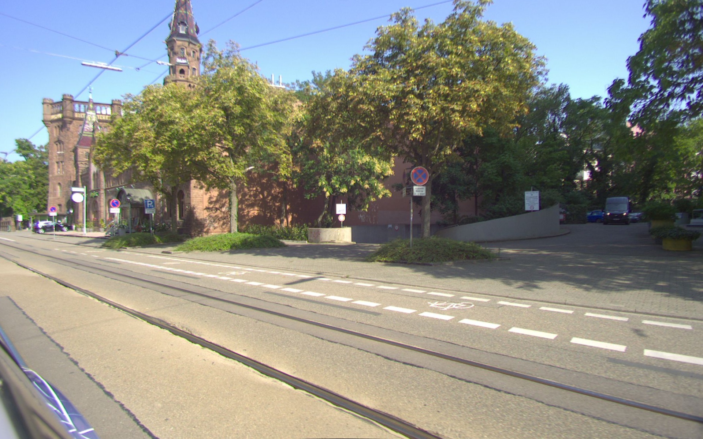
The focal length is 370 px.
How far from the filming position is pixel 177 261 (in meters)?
15.7

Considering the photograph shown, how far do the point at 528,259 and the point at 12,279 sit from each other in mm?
15900

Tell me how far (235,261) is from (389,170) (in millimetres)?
12326

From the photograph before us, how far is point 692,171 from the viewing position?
58508 mm

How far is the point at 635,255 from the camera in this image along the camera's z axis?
42.4 feet

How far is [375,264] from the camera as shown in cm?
1216

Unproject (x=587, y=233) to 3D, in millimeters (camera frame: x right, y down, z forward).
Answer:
(16848, 1005, 25516)

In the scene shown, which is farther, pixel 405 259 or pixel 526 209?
pixel 526 209

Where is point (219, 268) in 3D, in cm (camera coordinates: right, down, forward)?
(-438, 169, 1262)

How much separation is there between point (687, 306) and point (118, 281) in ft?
39.6

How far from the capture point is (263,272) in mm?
11478

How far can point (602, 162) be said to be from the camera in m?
57.4

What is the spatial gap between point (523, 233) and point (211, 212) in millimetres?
23858

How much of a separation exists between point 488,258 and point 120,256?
16884 millimetres

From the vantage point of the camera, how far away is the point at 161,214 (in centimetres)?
3403

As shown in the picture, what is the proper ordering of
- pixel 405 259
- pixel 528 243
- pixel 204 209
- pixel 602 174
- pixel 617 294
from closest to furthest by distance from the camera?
pixel 617 294
pixel 405 259
pixel 528 243
pixel 204 209
pixel 602 174

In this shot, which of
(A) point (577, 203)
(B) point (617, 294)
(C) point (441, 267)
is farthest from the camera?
(A) point (577, 203)

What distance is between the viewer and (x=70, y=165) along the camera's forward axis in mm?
64754

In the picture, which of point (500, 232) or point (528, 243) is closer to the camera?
point (528, 243)

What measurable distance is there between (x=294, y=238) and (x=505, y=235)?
13.8 metres

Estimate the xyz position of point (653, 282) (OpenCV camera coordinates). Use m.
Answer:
(6.76, 1.38, 8.03)

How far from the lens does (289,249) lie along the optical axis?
20201 millimetres

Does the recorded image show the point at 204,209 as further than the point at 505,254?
Yes
